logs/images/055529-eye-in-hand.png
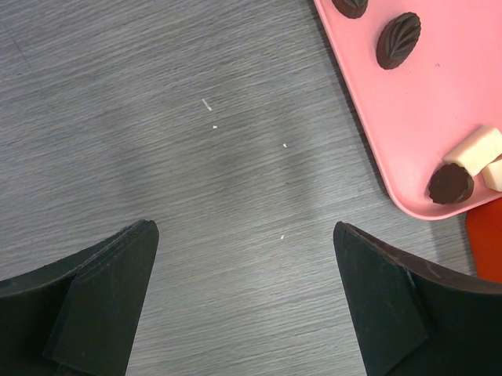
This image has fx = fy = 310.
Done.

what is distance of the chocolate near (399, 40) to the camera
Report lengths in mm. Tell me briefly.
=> 205 millimeters.
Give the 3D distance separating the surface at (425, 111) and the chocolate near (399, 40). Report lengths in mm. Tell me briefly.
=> Roughly 55 millimeters in a straight line.
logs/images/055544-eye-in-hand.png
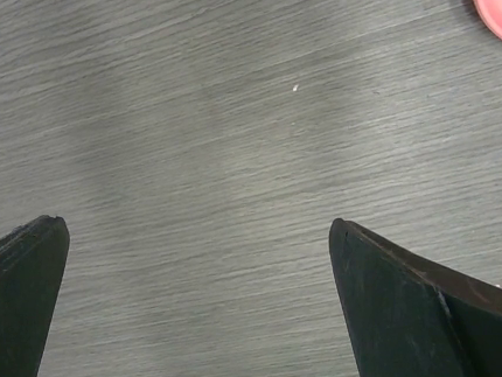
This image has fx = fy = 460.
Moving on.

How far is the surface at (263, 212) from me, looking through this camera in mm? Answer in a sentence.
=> Its depth is about 264 millimeters.
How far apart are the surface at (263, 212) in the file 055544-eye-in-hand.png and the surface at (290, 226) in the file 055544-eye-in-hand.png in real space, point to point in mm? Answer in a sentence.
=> My estimate is 17 millimeters.
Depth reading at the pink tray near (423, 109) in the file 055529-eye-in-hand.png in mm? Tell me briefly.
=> 223 millimeters from the camera.
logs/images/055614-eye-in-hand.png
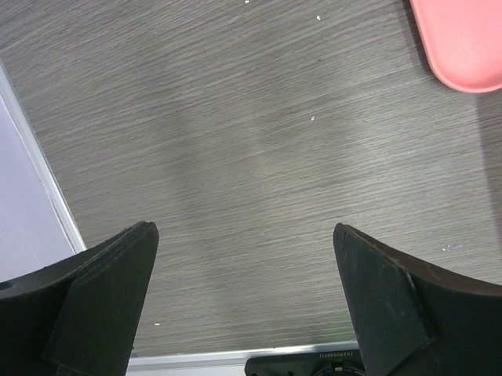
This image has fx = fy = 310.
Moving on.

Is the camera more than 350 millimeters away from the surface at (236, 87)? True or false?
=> False.
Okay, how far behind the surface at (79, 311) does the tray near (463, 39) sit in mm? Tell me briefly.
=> Estimated 125 millimeters.
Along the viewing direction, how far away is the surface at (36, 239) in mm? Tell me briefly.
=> Estimated at 359 millimeters.
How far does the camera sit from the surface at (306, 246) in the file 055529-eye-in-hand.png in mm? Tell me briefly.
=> 247 millimeters from the camera.
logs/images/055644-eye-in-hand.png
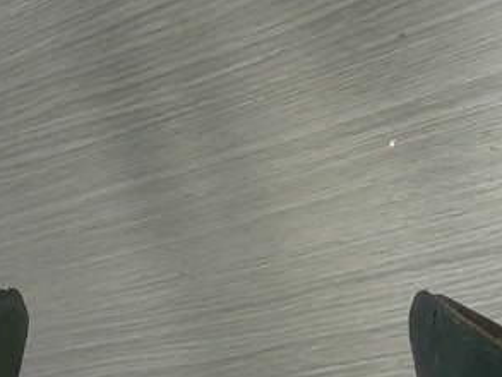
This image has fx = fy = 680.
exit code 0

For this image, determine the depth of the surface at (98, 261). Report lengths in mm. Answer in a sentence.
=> That's 338 millimeters.
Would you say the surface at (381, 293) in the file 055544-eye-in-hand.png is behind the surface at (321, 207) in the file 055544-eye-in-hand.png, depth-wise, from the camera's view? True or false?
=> False.
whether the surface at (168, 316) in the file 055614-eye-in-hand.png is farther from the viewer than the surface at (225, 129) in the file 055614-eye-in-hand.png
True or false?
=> True.
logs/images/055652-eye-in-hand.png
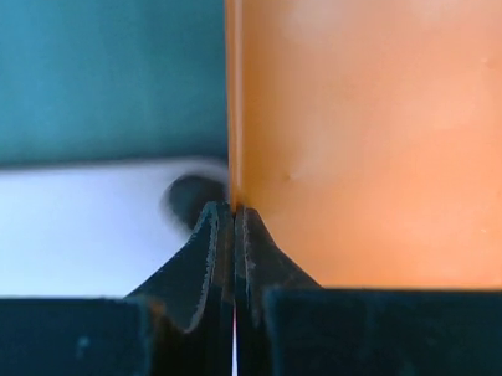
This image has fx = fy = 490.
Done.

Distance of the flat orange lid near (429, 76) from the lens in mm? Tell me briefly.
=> Roughly 153 millimeters.
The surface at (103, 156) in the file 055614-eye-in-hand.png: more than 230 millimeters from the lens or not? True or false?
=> True.
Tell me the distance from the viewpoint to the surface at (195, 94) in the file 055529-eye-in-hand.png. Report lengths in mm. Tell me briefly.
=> Around 234 millimeters.
